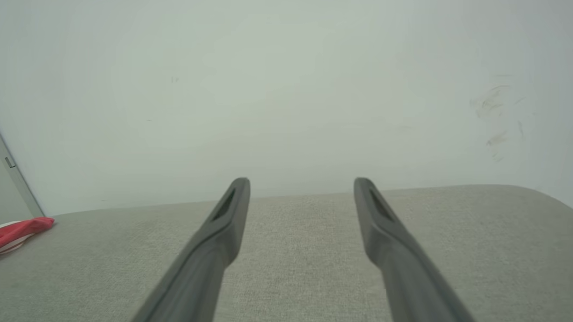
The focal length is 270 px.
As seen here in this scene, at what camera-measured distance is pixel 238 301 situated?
0.275 m

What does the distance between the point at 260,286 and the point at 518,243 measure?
317mm

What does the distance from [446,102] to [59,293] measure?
764 mm

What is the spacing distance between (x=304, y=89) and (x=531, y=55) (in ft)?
1.607

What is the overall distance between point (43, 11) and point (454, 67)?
0.997 metres

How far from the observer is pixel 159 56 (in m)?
0.653

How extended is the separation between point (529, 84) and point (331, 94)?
0.433 metres

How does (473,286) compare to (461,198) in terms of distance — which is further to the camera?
(461,198)

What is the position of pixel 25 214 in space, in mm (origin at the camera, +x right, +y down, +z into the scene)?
(-865, 178, 861)

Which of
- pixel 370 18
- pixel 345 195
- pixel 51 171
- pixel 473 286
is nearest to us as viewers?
pixel 473 286

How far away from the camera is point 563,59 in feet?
1.661

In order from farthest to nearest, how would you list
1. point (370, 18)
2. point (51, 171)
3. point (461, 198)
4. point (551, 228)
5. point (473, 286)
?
1. point (51, 171)
2. point (370, 18)
3. point (461, 198)
4. point (551, 228)
5. point (473, 286)

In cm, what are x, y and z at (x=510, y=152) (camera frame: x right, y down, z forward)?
(53.5, -2.1, 58.6)

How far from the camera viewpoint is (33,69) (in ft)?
2.374

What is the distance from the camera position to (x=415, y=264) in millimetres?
66

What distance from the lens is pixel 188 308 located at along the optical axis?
62mm

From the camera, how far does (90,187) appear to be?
0.837 metres

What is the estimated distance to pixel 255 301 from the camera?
272mm

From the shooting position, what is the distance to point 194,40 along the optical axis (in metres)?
0.626

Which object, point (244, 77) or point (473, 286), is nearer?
point (473, 286)

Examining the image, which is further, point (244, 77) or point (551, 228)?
point (244, 77)

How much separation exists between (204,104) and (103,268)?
42.8 centimetres

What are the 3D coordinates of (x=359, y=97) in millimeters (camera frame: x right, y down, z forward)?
(170, -147, 604)
